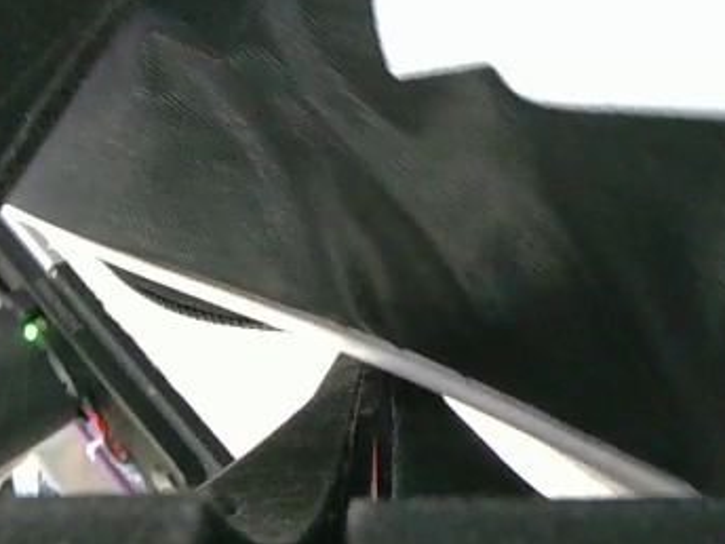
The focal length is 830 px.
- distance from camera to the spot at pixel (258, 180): 0.14 m
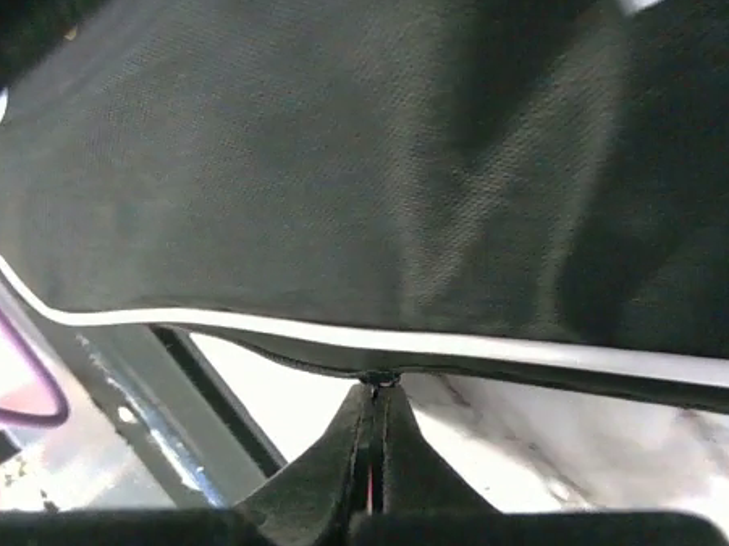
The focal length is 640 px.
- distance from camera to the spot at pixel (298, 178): 0.12 m
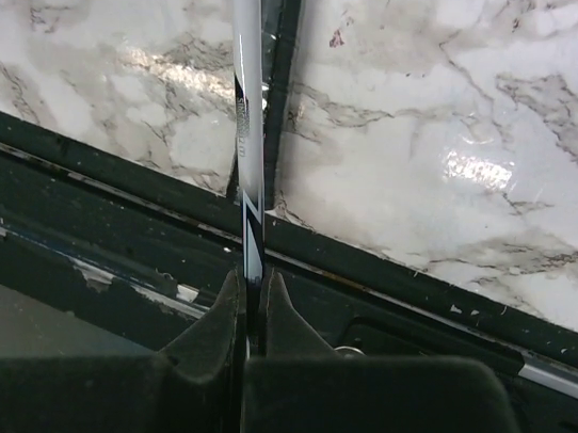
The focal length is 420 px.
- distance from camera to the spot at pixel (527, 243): 0.24 m
